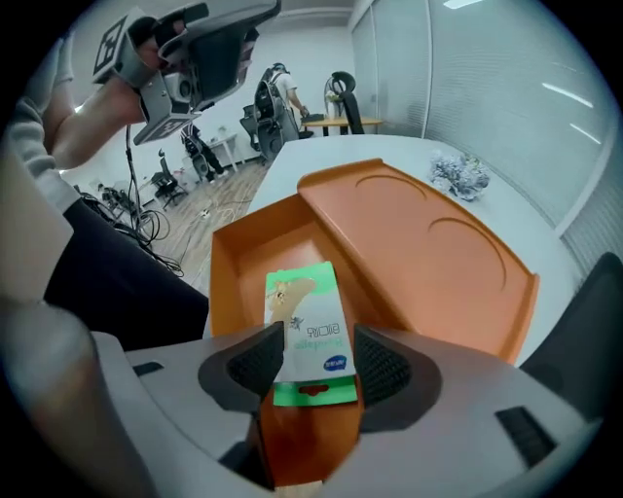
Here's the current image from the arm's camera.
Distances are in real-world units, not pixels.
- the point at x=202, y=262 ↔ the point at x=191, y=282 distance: 0.8 ft
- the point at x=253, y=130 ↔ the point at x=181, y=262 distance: 9.6 ft
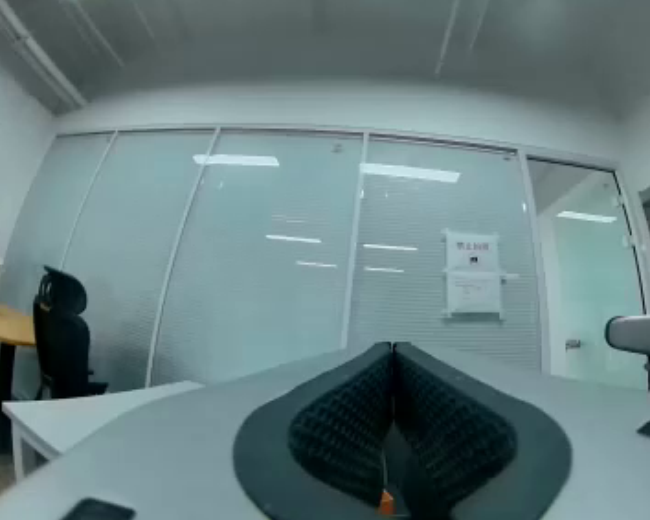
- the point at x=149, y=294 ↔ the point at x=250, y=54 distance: 8.1 ft
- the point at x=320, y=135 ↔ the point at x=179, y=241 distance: 4.3 ft
